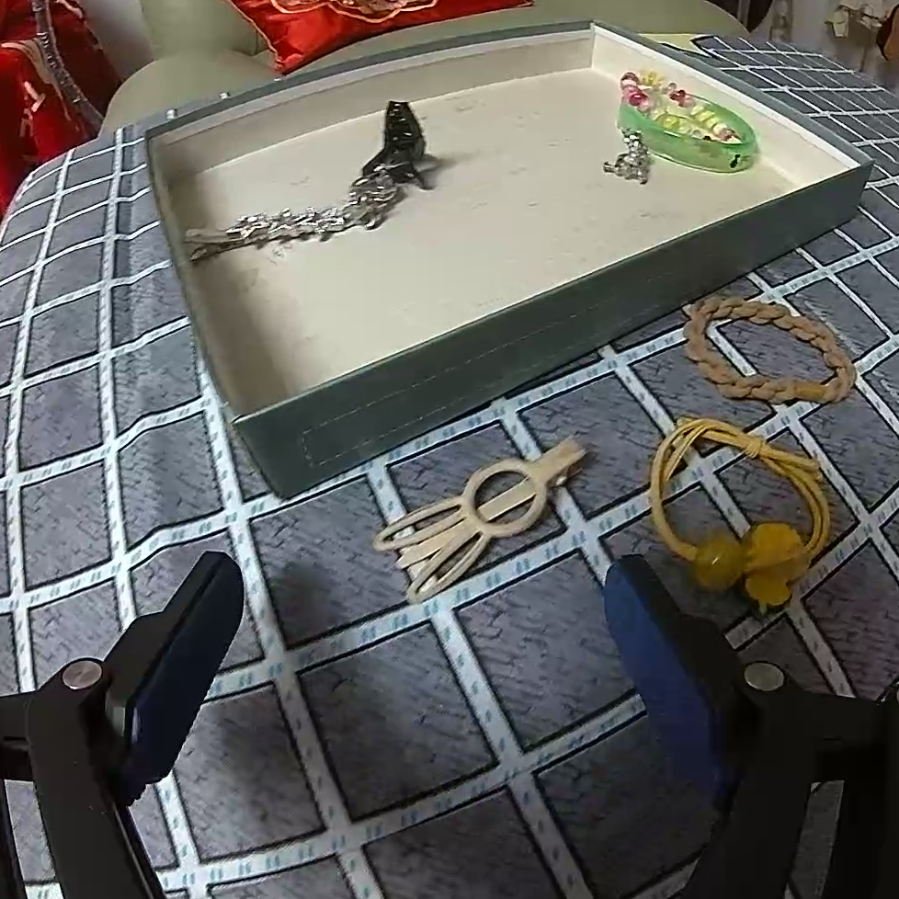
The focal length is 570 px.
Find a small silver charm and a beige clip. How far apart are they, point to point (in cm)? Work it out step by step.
Small silver charm: pixel (632, 164), depth ≈ 22.5 cm
Beige clip: pixel (449, 533), depth ≈ 13.4 cm
Gap across the image ≈ 16.5 cm
Depth gap = 22.5 - 13.4 = 9.1 cm
Distance = sqrt(gap across the image^2 + depth gap^2) = sqrt(16.5^2 + 9.1^2) = 18.8 cm
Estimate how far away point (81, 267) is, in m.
0.218
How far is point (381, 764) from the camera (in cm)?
10.3
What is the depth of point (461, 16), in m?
0.699
